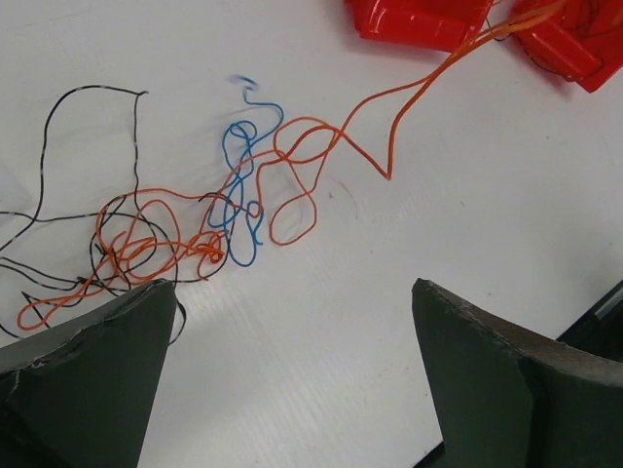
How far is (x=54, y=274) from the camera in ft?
0.918

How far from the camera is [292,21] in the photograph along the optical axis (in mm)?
386

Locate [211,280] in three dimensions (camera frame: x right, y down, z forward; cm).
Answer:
(-7.6, 3.5, 31.9)

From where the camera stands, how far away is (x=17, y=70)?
29.3 cm

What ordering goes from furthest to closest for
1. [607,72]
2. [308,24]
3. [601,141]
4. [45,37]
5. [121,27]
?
[601,141] → [607,72] → [308,24] → [121,27] → [45,37]

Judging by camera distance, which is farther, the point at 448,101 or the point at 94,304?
the point at 448,101

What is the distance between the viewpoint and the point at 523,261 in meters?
0.439

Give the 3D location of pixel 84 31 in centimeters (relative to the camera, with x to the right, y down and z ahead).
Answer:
(-17.4, -15.5, 31.5)

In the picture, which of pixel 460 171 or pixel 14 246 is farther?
pixel 460 171

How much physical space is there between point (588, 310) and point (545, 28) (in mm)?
304

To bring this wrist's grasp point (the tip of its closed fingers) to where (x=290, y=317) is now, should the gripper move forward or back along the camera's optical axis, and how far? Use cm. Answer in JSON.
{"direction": "forward", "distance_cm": 18.8}

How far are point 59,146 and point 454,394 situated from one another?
0.996 feet

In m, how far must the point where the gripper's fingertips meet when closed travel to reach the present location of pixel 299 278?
0.197

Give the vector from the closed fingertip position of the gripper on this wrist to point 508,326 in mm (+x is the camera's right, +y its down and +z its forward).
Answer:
(53, 2, -48)

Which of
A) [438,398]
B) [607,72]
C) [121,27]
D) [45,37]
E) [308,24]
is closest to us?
[438,398]

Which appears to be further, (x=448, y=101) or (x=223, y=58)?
(x=448, y=101)

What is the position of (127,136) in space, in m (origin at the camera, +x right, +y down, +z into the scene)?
(-0.139, -0.074, 0.313)

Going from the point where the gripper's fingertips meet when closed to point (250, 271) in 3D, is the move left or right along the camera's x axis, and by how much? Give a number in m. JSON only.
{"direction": "left", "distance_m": 0.041}

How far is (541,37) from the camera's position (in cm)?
45.7

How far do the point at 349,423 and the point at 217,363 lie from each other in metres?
0.119

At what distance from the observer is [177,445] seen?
0.290m

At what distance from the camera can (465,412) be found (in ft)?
0.341

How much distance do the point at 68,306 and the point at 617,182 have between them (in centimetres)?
59.3

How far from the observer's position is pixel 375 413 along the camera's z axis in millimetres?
349

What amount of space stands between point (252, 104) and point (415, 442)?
317 millimetres

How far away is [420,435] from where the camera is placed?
36.1cm

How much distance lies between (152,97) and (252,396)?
9.53 inches
